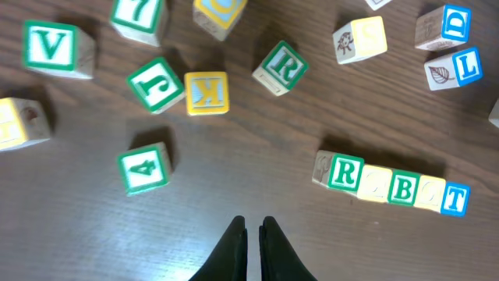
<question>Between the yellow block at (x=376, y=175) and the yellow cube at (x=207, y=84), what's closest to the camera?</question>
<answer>the yellow cube</answer>
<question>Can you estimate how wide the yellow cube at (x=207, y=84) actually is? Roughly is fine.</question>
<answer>0.03 m</answer>
